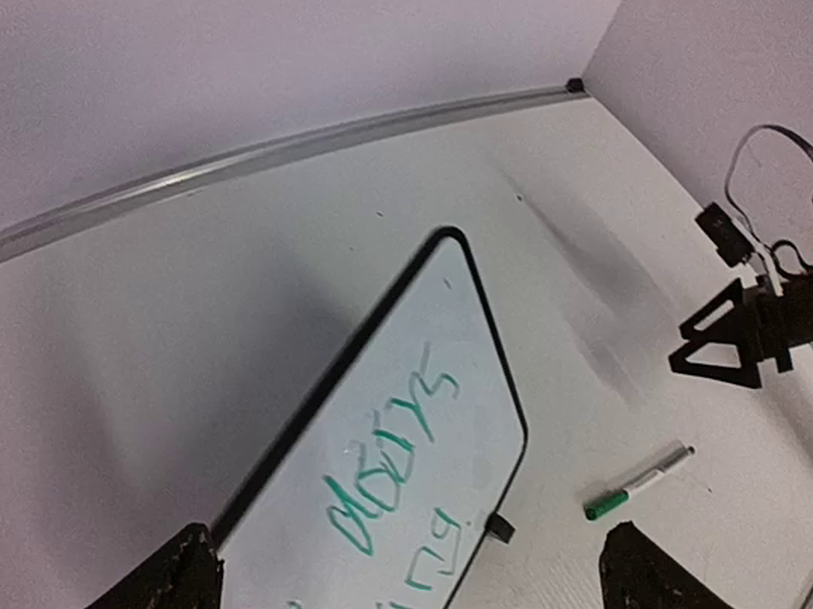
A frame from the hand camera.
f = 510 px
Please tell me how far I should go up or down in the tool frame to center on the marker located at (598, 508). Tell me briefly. It's 0.241 metres down.
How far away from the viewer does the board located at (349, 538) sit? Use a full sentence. The board located at (349, 538) appears at a camera distance of 0.206 metres.
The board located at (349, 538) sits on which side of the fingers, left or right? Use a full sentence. Relative to my fingers, the board located at (349, 538) is on my left.
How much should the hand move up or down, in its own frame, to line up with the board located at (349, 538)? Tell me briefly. It's 0.098 metres down in the gripper's frame.
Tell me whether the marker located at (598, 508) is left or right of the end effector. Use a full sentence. Compared with the jaws, the marker located at (598, 508) is off to the right.
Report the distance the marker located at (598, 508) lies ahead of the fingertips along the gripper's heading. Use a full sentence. In the pointing direction, the distance still to close between the jaws and the marker located at (598, 508) is 0.208 metres.
